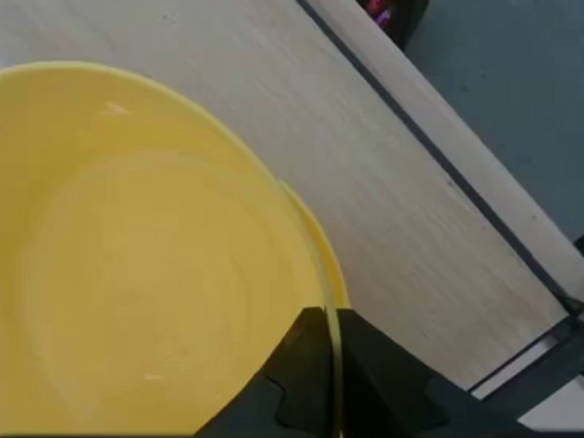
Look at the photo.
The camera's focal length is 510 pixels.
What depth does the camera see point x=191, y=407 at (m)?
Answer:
Seen from the camera, point x=191, y=407 lies at a depth of 0.148 metres.
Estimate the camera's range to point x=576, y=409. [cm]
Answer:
From the viewpoint of this photo, point x=576, y=409 is 32.2 centimetres away.
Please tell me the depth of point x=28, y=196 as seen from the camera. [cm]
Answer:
From the lens, point x=28, y=196 is about 14.2 centimetres away.
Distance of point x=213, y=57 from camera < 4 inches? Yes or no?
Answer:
no
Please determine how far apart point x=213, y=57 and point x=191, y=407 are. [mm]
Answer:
Straight-line distance, point x=213, y=57 to point x=191, y=407: 134 millimetres.
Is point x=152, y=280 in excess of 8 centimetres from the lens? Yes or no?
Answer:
yes
